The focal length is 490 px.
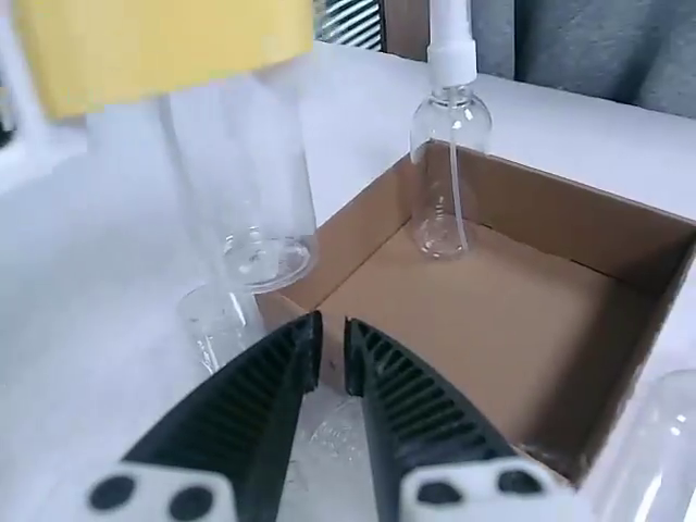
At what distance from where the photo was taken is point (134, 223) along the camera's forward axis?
1.243ft

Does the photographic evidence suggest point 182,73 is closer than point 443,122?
Yes

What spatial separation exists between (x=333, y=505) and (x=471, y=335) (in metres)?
0.117

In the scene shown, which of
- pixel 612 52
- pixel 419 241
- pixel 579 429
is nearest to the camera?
pixel 579 429

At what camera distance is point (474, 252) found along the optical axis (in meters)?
0.323

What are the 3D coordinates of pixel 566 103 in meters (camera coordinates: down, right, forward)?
(-0.148, 0.196, 0.464)

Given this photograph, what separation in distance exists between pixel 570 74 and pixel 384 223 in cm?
29.6

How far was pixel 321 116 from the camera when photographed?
48.7 centimetres

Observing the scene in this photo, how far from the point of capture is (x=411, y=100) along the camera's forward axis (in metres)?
0.498

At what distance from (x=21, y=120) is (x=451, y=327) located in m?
0.238

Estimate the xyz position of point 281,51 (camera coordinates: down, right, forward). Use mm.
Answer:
(-46, -17, 109)

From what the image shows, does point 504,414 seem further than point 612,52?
No

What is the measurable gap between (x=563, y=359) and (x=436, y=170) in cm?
12.5

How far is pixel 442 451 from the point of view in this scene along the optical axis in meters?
0.084

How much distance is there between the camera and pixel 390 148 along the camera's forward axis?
43.7 centimetres

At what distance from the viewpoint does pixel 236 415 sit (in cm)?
9.4

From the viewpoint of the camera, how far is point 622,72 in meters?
0.448

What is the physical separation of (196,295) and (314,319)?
0.207 meters

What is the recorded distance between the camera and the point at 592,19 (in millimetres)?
437

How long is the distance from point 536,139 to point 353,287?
0.229 meters

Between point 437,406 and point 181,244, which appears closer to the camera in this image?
point 437,406

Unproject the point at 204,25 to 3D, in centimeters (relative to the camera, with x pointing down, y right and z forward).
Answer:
(-4.4, -2.9, 9.2)

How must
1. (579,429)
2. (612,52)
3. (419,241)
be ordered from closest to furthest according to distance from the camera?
1. (579,429)
2. (419,241)
3. (612,52)
